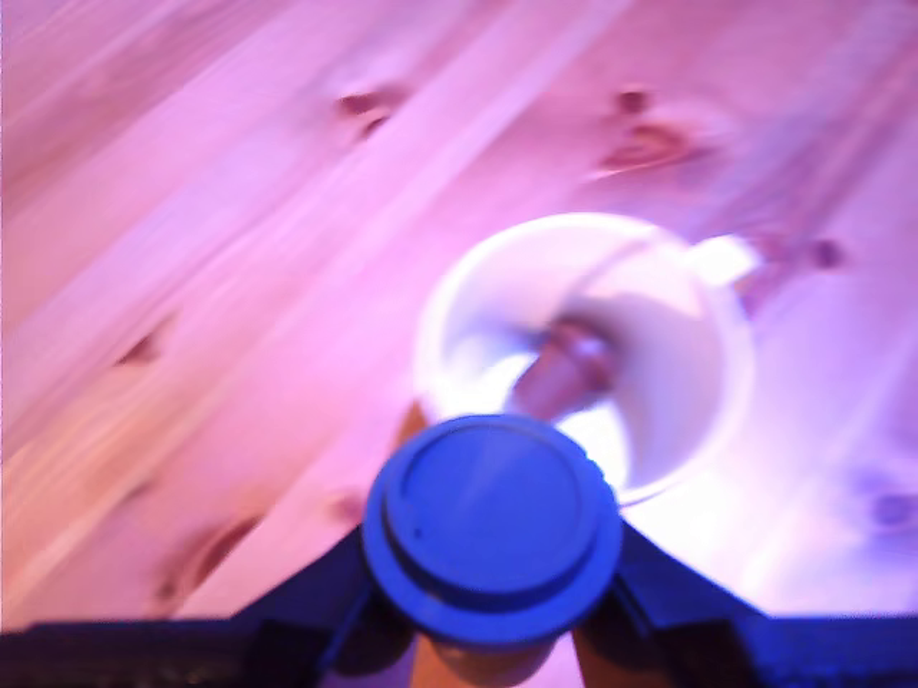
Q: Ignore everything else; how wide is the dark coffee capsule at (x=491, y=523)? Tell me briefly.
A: Around 3.3 centimeters across.
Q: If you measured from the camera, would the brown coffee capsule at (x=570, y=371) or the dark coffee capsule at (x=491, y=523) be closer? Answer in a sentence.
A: The dark coffee capsule is nearer the lens.
